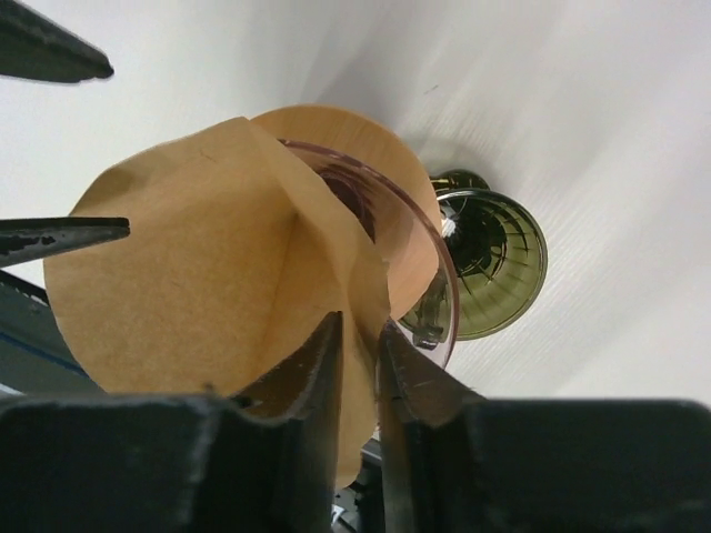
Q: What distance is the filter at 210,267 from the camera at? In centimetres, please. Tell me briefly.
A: The filter at 210,267 sits about 15.9 cm away.
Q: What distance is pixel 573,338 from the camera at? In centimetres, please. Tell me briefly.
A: Pixel 573,338 sits about 38.7 cm away.
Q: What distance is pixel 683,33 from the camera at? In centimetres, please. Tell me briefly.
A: Pixel 683,33 sits about 28.5 cm away.
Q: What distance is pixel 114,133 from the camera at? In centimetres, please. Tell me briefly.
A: Pixel 114,133 sits about 33.3 cm away.
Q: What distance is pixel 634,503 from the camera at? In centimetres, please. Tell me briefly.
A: Pixel 634,503 sits about 2.9 cm away.
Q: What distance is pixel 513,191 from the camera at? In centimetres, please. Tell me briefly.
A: Pixel 513,191 sits about 33.5 cm away.
